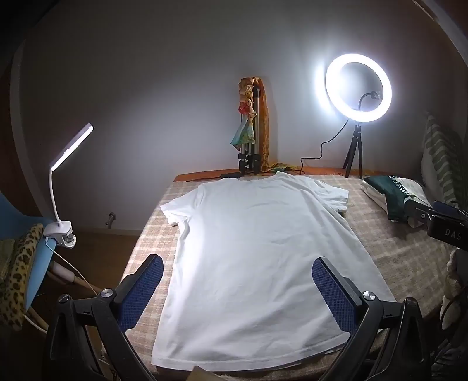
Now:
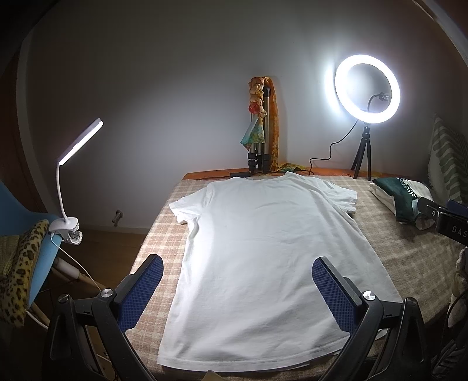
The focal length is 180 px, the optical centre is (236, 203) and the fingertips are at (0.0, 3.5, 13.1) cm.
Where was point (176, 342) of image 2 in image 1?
[169, 342]
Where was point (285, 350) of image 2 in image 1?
[276, 350]
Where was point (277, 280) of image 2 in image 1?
[268, 281]
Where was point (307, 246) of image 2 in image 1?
[298, 246]
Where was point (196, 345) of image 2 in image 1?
[189, 345]
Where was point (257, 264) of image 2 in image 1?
[248, 265]
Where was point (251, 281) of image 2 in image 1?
[242, 282]
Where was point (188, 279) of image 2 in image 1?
[179, 281]
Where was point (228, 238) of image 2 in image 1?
[218, 239]
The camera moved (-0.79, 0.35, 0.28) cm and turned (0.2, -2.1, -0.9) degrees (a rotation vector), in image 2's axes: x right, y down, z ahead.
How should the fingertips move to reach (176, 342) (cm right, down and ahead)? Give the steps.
Same point in image 1: (169, 342)
Lens distortion: too large to triangulate
Depth by eye ≈ 19.2 cm
Right of the camera ≈ -8.7 cm
Down from the camera ≈ 20.1 cm
Offset = (right, down, depth) - fingertips = (-8.7, 20.1, 19.2) - (0.0, 3.5, 13.1) = (-8.7, 16.6, 6.1) cm
Is that point where the fingertips would close? no
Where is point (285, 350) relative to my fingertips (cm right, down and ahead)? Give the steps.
Same point in image 1: (276, 350)
Lens distortion: too large to triangulate
Depth by eye ≈ 17.6 cm
Right of the camera ≈ 6.7 cm
Down from the camera ≈ 20.0 cm
Offset = (right, down, depth) - fingertips = (6.7, 20.0, 17.6) - (0.0, 3.5, 13.1) = (6.7, 16.5, 4.5) cm
Is that point where the fingertips would close? no
